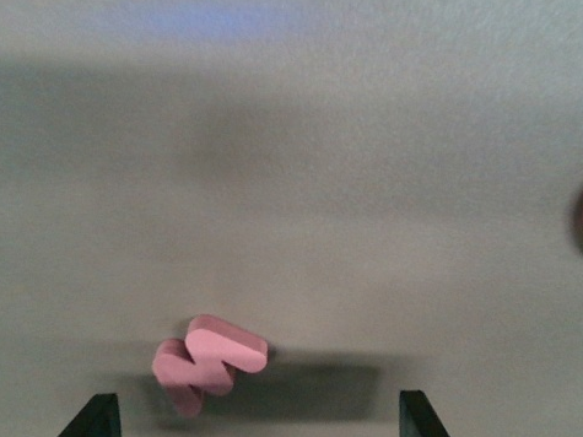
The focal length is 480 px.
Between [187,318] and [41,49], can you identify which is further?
[187,318]

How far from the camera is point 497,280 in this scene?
5.65 inches

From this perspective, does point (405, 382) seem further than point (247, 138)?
Yes

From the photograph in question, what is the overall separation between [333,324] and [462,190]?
0.056 metres

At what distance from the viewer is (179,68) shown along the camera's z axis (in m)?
0.121

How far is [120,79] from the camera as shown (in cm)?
12.2

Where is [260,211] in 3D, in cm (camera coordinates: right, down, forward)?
(-0.9, -0.2, 13.5)

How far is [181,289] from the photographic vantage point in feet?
0.472

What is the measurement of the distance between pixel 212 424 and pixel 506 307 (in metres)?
0.105

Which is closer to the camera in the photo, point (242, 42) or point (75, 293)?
point (242, 42)

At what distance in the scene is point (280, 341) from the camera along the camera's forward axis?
15.1 cm

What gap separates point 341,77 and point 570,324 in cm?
10.7

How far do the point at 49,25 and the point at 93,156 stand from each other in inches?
1.33

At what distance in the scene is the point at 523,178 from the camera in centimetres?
13.2

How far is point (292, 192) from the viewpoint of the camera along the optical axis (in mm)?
133

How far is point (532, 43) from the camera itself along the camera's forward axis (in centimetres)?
11.9

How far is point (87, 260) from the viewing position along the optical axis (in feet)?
0.460

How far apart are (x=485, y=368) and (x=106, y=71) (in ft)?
0.478

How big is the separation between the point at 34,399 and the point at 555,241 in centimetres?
17.5

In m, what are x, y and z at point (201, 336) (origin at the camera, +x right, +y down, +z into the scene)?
(-0.027, 0.035, 0.141)

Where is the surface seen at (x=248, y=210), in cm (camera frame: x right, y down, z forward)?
(-1.2, -0.2, 13.5)
